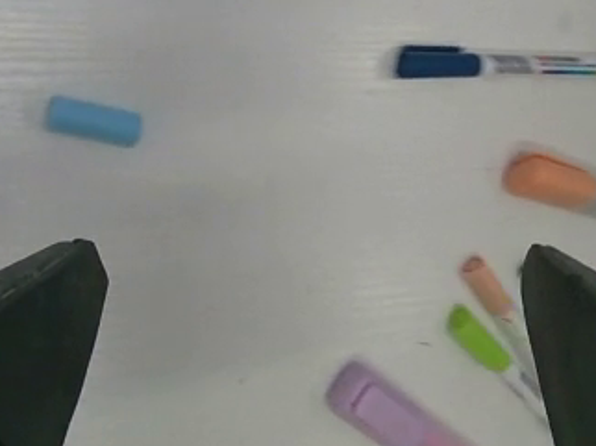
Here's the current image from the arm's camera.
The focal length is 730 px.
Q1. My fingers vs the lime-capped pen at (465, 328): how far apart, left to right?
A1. Looks like 6.6 cm to the right.

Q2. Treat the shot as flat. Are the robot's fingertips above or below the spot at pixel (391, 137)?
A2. The robot's fingertips appear below the spot at pixel (391, 137) in the shot.

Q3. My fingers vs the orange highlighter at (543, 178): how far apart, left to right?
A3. Looks like 10.1 cm to the right.

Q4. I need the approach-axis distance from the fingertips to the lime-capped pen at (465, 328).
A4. 7.7 cm forward.

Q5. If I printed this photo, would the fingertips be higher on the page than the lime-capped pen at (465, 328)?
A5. Yes.

